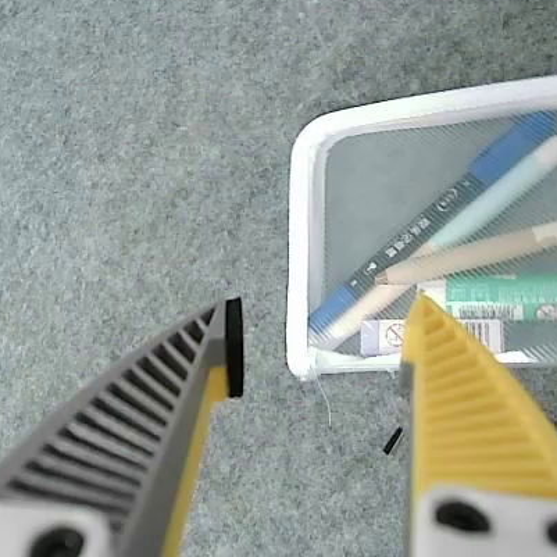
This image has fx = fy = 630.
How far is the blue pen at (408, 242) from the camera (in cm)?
28.0
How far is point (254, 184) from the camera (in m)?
0.332
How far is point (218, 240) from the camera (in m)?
0.332
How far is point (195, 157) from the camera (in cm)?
34.9
